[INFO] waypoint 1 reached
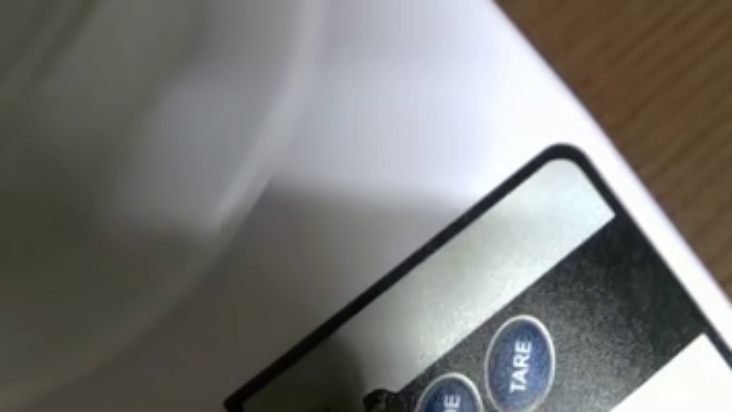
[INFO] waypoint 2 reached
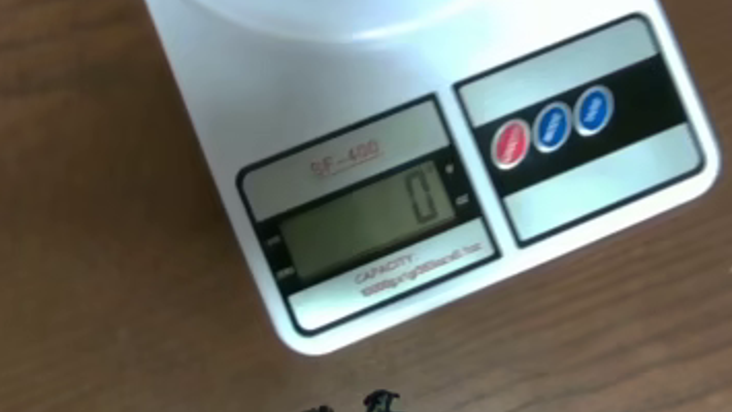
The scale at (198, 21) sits 20.9 centimeters from the camera.
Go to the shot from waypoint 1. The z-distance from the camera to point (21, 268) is 10.1 centimeters.
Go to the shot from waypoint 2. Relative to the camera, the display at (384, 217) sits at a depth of 20.6 centimeters.
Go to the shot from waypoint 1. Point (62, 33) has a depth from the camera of 10.9 centimeters.
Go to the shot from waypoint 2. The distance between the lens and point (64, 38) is 23.2 centimeters.
